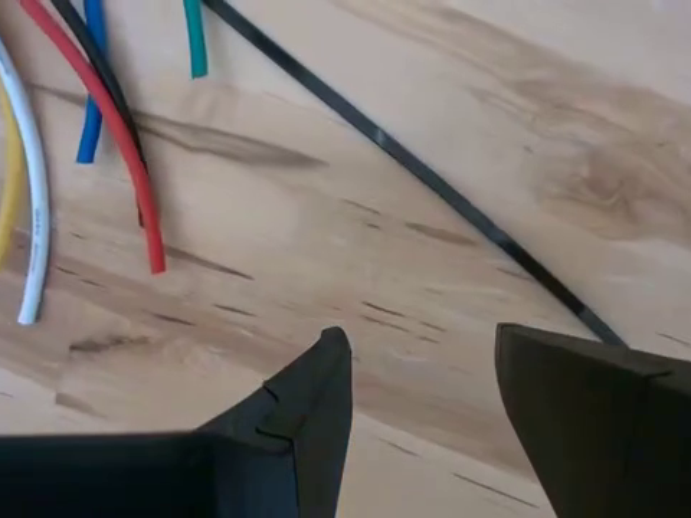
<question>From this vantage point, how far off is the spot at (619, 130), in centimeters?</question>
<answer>13.8 cm</answer>
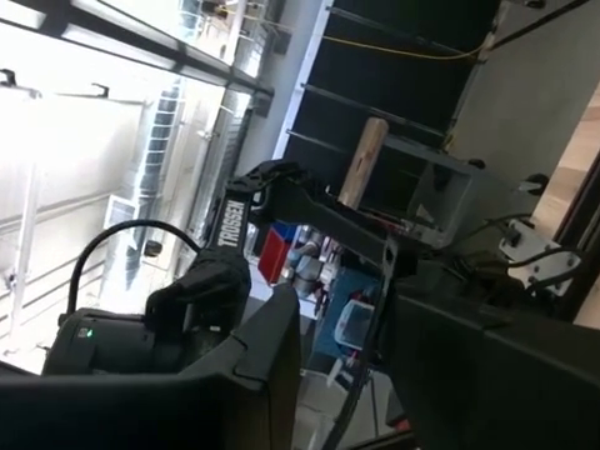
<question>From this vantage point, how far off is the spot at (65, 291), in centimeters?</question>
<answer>370.7 cm</answer>
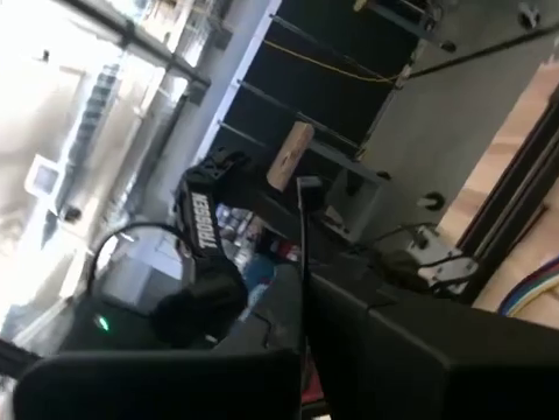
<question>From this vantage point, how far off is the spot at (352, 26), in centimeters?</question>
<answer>400.3 cm</answer>
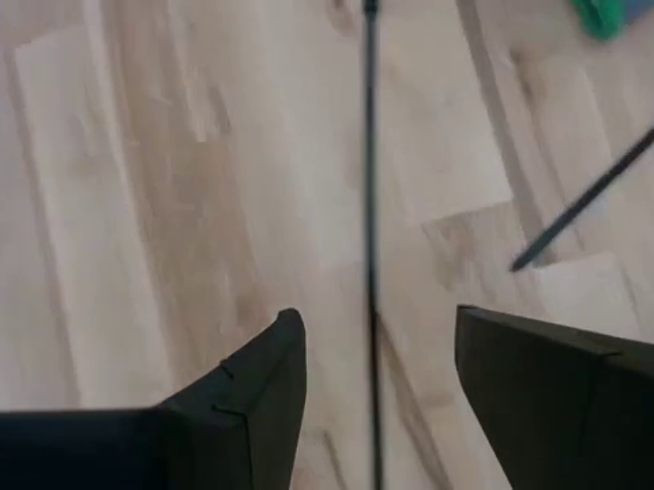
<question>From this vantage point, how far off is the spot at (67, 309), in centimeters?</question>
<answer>22.3 cm</answer>
